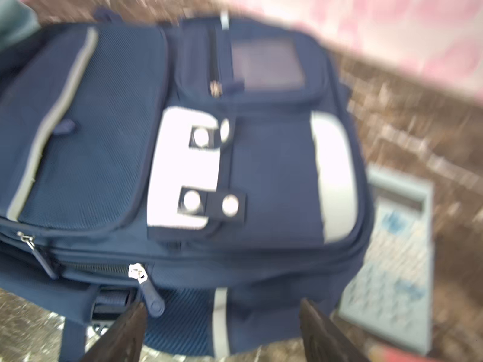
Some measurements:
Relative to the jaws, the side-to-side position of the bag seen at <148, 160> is 6 cm left.
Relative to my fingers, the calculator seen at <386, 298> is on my right.
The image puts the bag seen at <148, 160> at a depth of 19 cm.
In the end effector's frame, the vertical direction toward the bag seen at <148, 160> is up.
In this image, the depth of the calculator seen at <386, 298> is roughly 20 cm.
